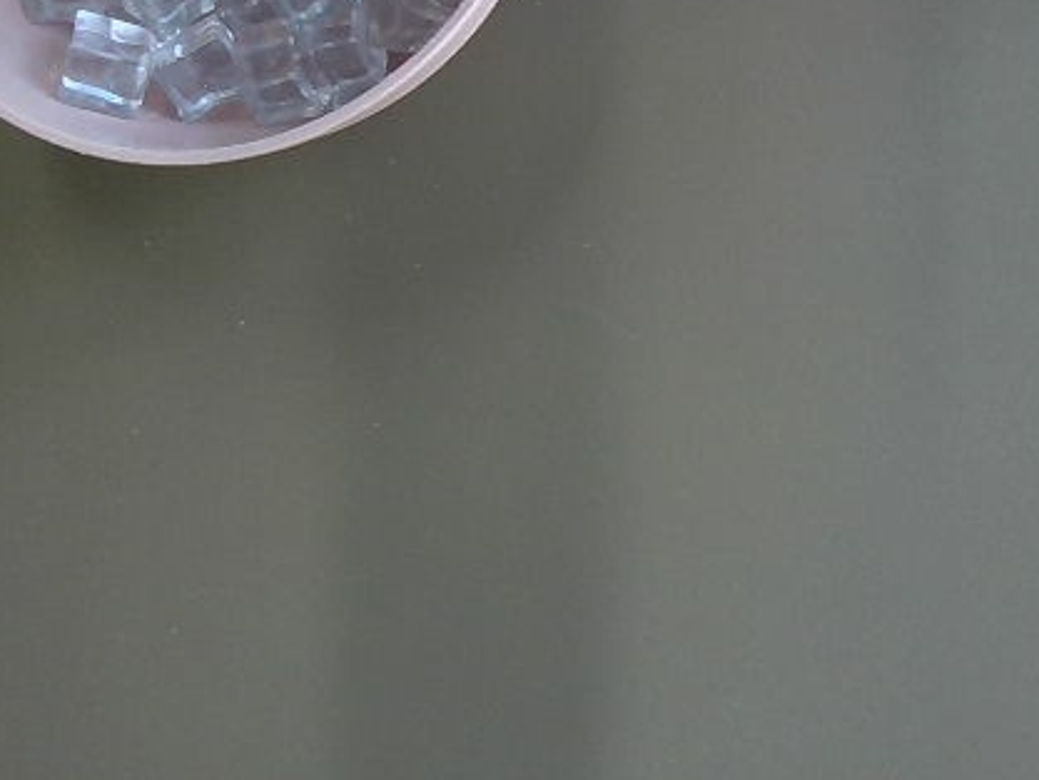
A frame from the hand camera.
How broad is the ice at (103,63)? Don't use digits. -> two centimetres
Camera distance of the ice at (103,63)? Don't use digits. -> thirty-three centimetres
